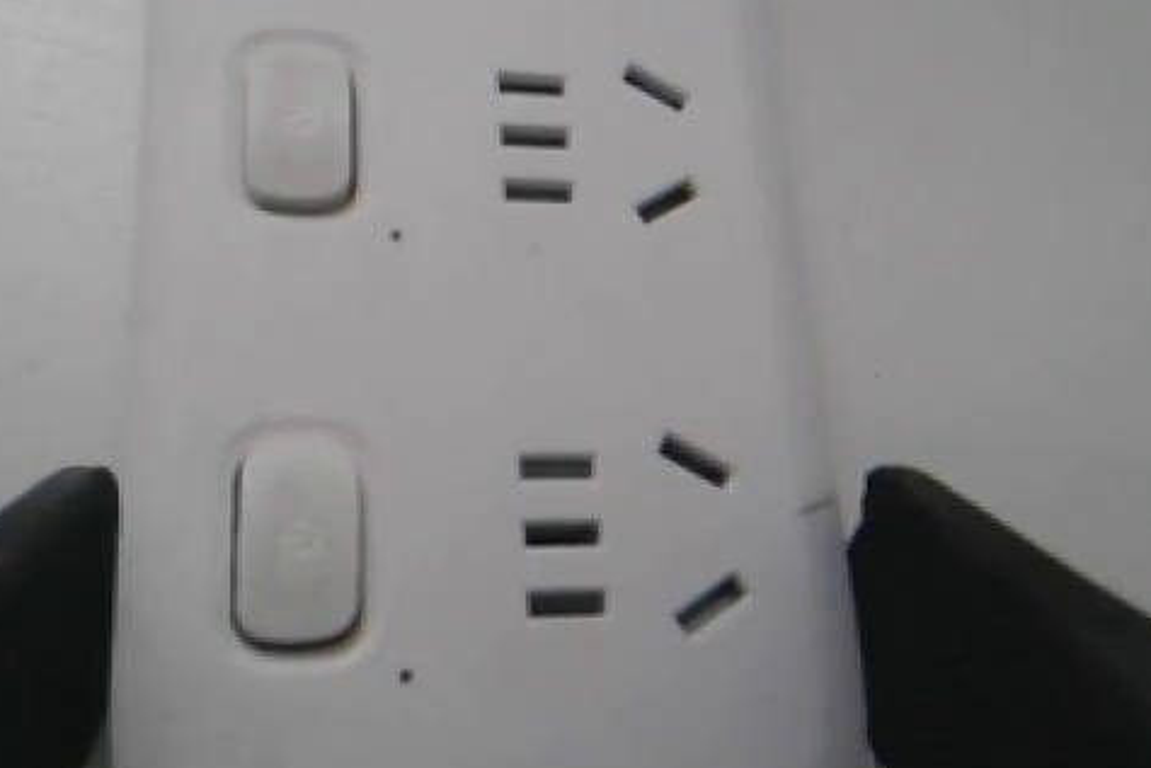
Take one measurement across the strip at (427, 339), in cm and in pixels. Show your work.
Physical size ≈ 7.0 cm
Edge pixels: (134, 339), (812, 339)
Size in pixels = 812 - 134 = 678 px
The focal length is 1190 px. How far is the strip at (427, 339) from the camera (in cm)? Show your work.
Distance = focal length × physical size / size in pixels = 1190 × 7.0 / 678 = 12.3 cm
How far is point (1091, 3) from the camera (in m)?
0.18
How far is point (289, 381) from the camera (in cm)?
11.2
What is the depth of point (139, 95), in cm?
14.6
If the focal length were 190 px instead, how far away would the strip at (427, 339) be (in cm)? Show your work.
Distance = focal length × physical size / size in pixels = 190 × 7.0 / 678 = 2.0 cm
